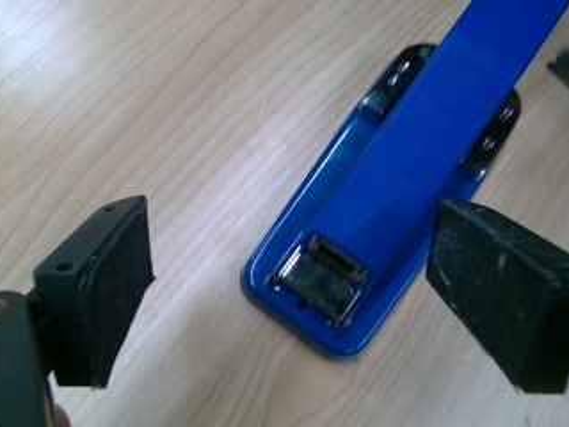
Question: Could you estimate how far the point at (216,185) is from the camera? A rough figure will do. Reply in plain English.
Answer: It's about 154 millimetres away.

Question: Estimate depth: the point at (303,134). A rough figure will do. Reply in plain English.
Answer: The depth is 167 millimetres.

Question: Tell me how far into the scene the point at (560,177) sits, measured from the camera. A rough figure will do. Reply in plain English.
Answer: Estimated at 168 millimetres.

